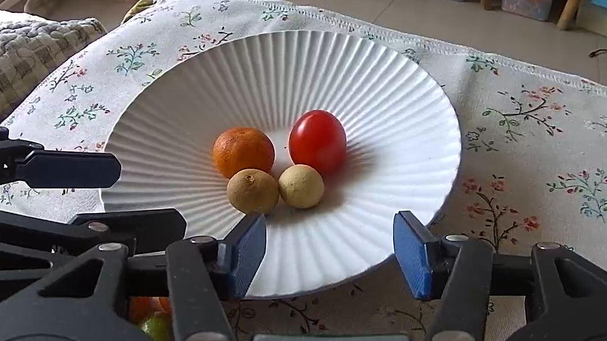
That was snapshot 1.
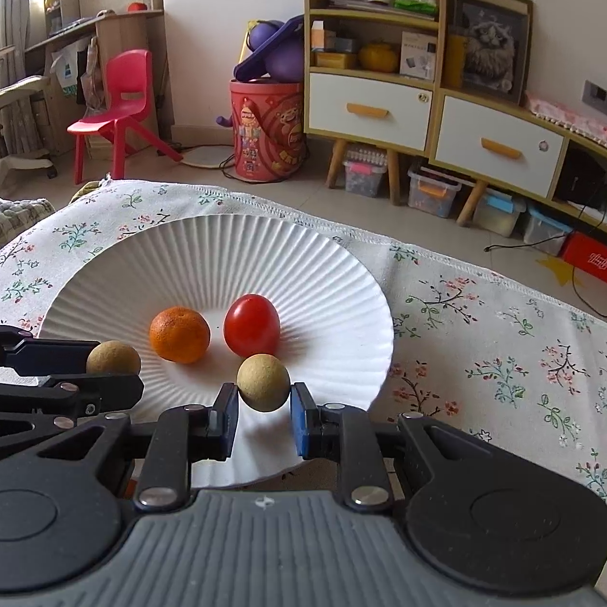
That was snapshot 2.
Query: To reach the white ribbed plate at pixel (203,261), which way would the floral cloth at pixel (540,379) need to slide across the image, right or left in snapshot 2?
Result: Left
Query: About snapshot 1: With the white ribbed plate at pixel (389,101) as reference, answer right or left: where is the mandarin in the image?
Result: Left
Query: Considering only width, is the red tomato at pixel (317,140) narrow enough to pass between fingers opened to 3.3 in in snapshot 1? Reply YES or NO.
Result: YES
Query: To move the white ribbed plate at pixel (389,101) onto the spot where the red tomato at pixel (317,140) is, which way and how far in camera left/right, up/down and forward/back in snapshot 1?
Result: 1.8 in left / 0.9 in down / 1.2 in back
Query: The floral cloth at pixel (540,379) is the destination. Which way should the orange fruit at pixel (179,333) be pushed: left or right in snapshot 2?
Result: Right
